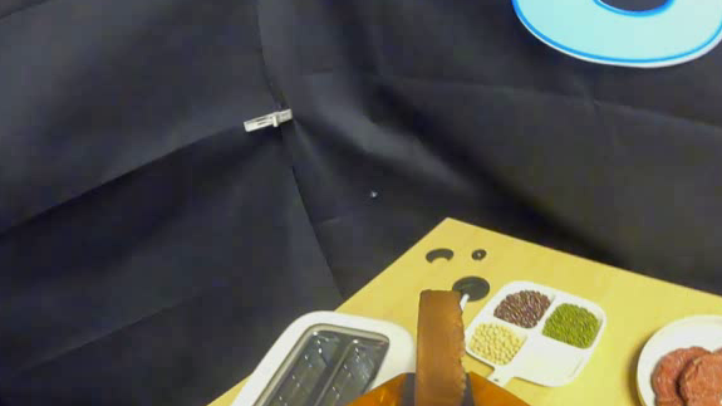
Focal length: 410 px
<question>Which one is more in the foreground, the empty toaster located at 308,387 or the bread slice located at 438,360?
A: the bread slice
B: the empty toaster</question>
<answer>A</answer>
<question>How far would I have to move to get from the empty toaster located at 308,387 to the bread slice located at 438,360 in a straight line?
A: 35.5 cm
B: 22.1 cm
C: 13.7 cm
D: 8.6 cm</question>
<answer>B</answer>
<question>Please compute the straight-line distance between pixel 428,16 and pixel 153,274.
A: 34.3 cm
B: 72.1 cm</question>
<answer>B</answer>
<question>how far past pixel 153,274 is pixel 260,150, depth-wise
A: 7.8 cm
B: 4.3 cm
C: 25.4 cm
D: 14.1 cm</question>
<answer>D</answer>
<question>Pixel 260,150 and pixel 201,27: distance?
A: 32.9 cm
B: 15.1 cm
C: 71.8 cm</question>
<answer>A</answer>
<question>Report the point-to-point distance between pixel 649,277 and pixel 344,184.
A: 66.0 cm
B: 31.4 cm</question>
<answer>A</answer>
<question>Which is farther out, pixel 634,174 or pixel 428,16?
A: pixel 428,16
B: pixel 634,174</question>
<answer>A</answer>
